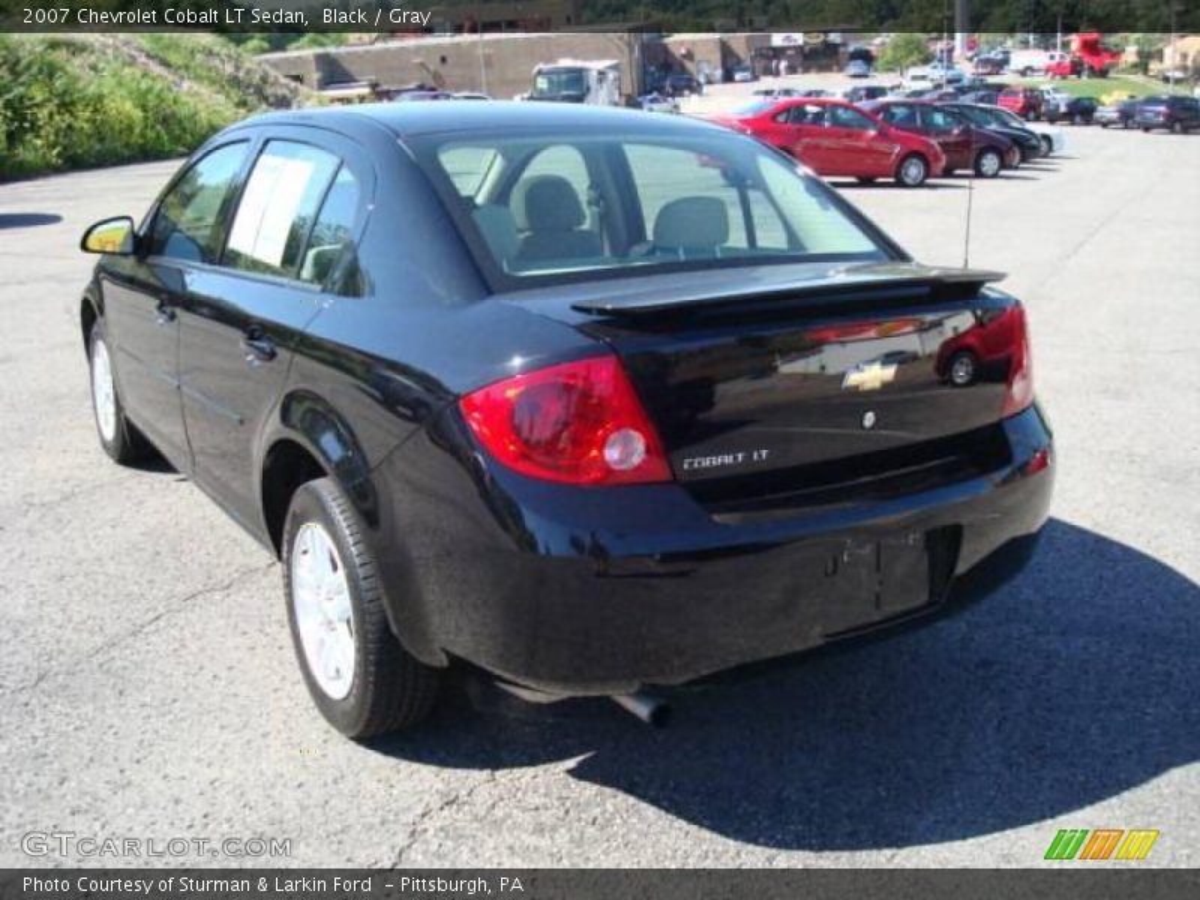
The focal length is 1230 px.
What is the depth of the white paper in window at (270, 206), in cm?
398.8
